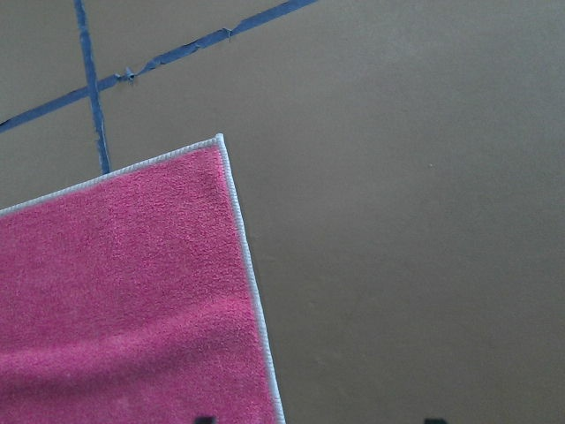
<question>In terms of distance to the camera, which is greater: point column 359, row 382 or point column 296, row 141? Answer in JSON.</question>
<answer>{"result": "point column 296, row 141"}</answer>
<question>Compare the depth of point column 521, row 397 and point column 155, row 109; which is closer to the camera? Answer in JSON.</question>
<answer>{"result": "point column 521, row 397"}</answer>
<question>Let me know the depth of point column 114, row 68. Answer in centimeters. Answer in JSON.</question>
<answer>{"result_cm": 34.9}</answer>
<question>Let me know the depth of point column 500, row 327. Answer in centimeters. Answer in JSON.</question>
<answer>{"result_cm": 24.3}</answer>
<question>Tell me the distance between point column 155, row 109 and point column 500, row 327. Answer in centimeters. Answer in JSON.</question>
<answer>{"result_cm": 29.2}</answer>
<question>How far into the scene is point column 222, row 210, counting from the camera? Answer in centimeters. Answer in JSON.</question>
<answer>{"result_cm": 29.7}</answer>
